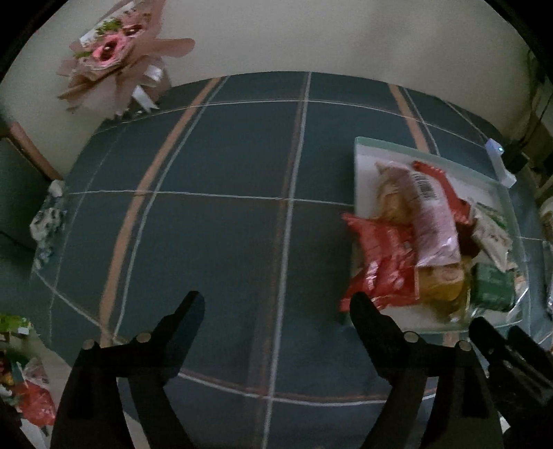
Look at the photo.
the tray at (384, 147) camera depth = 23.9 cm
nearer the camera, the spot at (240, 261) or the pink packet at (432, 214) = the pink packet at (432, 214)
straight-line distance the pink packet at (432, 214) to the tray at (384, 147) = 14.3 cm
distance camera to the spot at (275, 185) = 25.4 cm
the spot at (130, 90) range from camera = 26.1 cm
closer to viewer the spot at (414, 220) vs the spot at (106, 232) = the spot at (414, 220)
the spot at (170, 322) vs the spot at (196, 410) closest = the spot at (170, 322)
